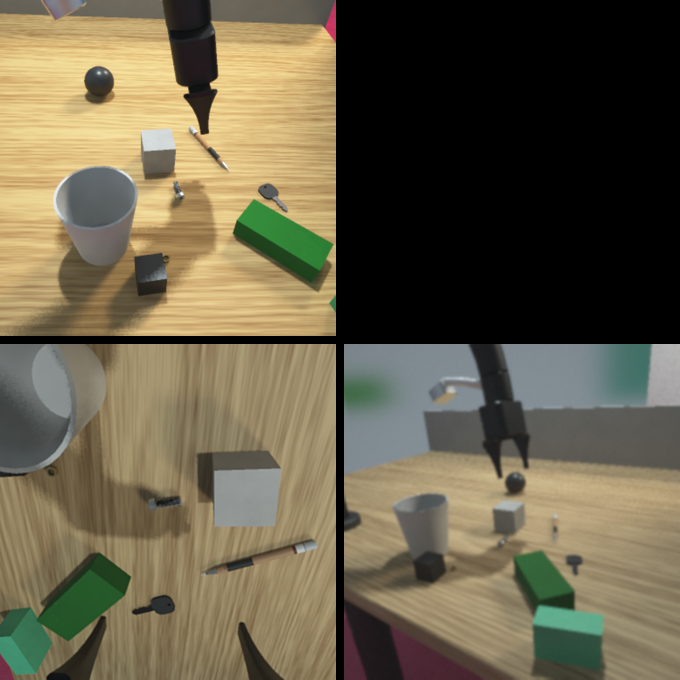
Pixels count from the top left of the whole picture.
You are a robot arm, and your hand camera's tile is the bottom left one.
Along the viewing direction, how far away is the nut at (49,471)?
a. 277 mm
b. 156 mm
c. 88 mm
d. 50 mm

a

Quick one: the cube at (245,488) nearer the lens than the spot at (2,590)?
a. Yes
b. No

a

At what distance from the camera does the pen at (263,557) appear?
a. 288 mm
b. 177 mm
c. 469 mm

a

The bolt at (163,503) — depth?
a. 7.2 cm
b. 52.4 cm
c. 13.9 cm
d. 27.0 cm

d

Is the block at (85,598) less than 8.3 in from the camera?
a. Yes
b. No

b

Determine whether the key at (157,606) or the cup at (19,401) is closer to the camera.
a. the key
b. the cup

b

